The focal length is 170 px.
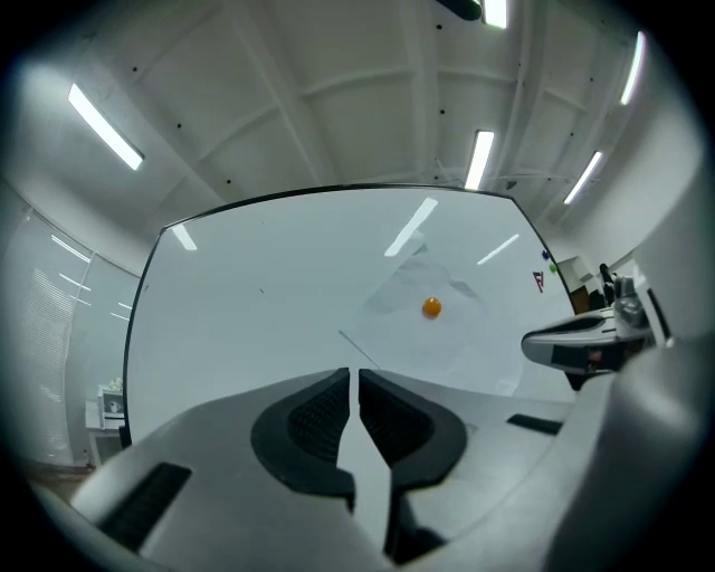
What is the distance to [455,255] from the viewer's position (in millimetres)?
319

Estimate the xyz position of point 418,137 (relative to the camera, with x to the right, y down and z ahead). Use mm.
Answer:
(875, -2124, 1890)

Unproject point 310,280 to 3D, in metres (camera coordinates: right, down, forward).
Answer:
(-0.082, -0.007, 0.285)

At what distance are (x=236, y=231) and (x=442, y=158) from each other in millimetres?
3087

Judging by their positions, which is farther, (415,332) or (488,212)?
(488,212)

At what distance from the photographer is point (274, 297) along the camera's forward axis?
27.0cm

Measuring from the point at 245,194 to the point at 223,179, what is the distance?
449 millimetres

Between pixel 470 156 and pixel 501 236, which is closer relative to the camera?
pixel 501 236

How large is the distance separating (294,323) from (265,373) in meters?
0.089

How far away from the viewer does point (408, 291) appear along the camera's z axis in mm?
280

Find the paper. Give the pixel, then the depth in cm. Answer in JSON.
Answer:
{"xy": [447, 336], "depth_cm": 24.5}

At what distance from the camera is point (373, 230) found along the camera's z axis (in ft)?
1.114

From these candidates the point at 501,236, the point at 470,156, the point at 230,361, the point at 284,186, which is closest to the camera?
the point at 230,361

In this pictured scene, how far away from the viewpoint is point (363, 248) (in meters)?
0.318

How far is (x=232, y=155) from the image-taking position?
1708 mm

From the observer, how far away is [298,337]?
242 millimetres

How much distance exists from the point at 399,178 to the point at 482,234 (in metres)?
2.828

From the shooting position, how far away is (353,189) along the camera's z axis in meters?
0.404
